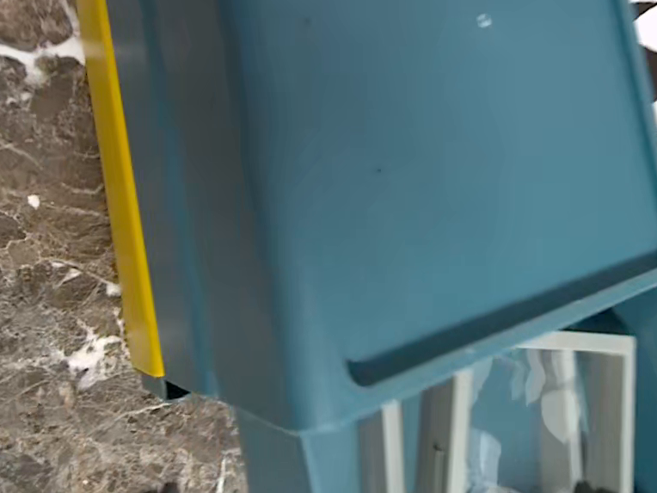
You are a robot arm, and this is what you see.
<question>Pixel (x=222, y=130) and pixel (x=138, y=342): distance? Give it in meters.</question>
<answer>~0.171 meters</answer>
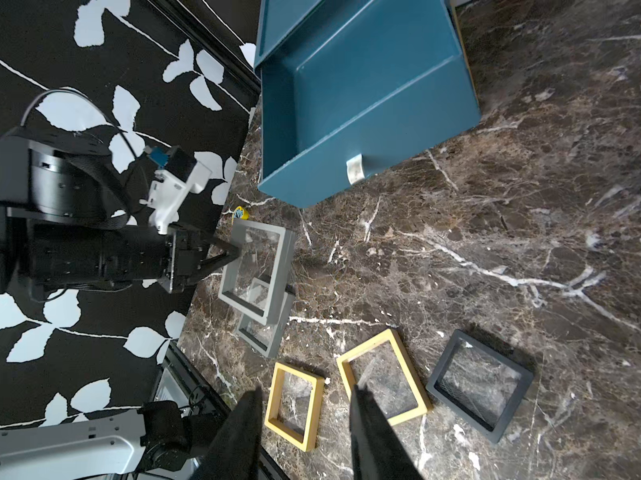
<question>Pixel (x=76, y=240) and pixel (x=121, y=294): distance? Give it in meters.</question>
<answer>~0.490 meters</answer>
